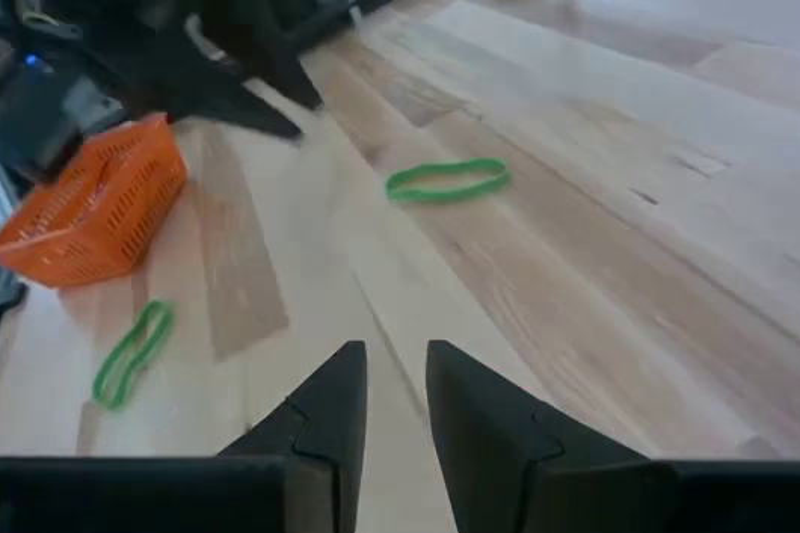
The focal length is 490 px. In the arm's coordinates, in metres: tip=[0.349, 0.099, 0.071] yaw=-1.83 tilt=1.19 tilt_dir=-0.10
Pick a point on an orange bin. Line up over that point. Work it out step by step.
Orange bin: pixel (71, 240)
Going straight down, the gripper lands at: (477, 504)
Offset right in the picture: about -0.232 m
Offset up in the picture: about 0.190 m
Picture right, in the arm's axes = (cos(yaw), sin(yaw)) = (cos(-1.83), sin(-1.83)) = (-0.256, -0.967)
Picture up, in the arm's axes = (-sin(yaw), cos(yaw)) = (0.967, -0.256)
Move = offset right * picture right + offset up * picture up = -0.232 * (-0.256, -0.967) + 0.190 * (0.967, -0.256) = (0.243, 0.176) m
New position = tip + move = (0.349, 0.099) + (0.243, 0.176) = (0.592, 0.275) m
Length of the move = sqrt(0.243^2 + 0.176^2) = 0.300 m
Lined up to begin with (within 0.02 m)? 0.300 >= 0.02, so no
